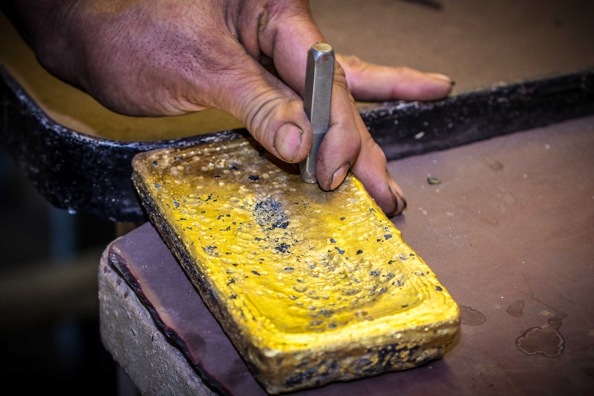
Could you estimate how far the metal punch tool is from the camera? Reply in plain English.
Close to 18.0 in.
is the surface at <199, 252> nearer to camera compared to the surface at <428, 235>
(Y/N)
Y
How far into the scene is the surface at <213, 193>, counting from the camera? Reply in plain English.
Maybe 18.6 in.
